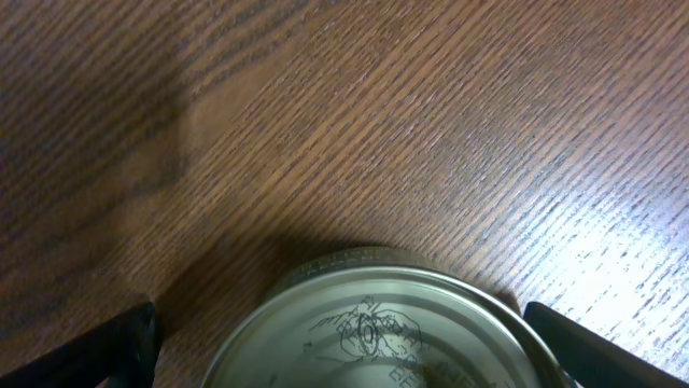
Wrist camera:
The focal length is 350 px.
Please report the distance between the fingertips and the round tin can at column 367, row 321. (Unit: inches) 1.2
